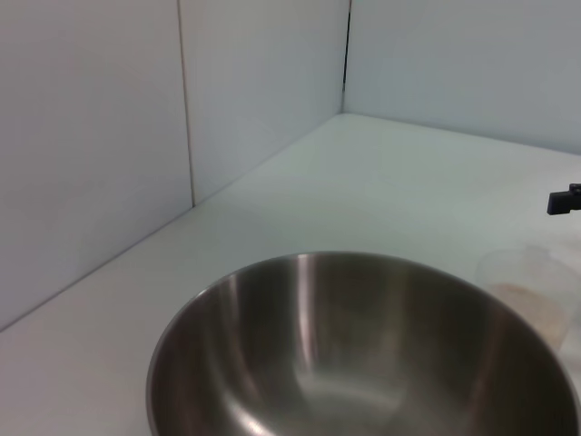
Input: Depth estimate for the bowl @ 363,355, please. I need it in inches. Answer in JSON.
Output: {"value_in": 15.6}
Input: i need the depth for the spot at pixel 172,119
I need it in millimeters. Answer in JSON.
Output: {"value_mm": 545}
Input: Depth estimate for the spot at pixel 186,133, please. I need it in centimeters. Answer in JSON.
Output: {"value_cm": 57.2}
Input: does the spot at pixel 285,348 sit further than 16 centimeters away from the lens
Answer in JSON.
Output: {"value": true}
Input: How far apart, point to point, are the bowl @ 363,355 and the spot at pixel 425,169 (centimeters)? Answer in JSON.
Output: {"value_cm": 38.6}
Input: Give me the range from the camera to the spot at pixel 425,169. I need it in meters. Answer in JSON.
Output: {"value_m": 0.723}
